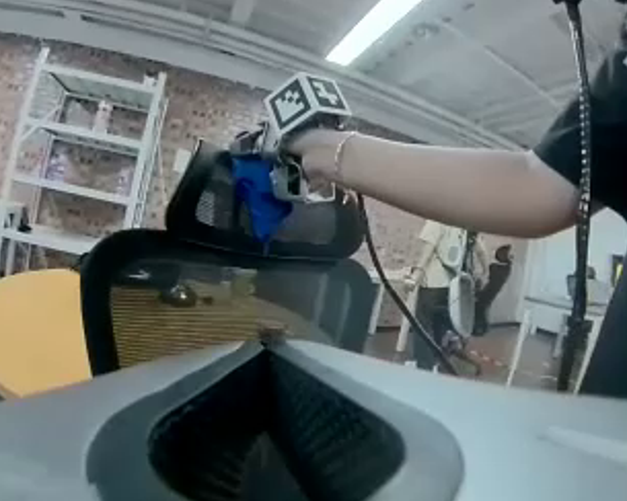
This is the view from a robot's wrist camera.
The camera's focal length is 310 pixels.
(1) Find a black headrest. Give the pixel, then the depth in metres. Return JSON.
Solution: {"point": [315, 224], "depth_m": 0.54}
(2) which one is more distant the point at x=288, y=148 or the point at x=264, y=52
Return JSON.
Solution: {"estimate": "point at x=264, y=52"}
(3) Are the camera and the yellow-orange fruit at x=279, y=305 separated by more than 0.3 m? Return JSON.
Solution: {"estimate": null}
